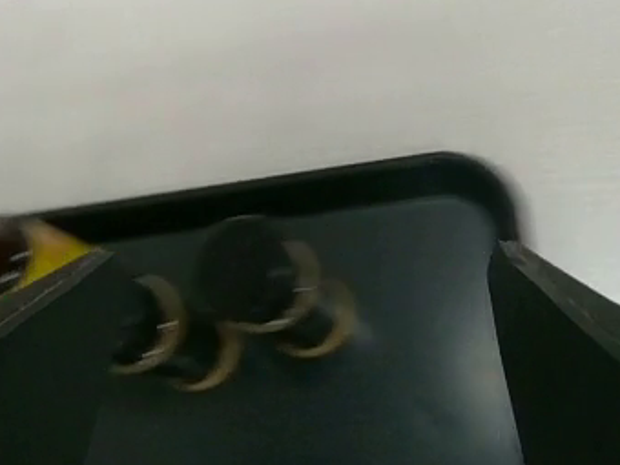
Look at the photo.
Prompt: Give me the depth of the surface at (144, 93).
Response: 17.4in

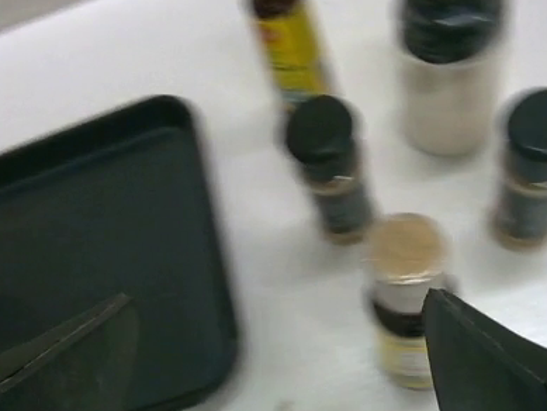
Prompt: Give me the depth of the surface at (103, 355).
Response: 4.8in

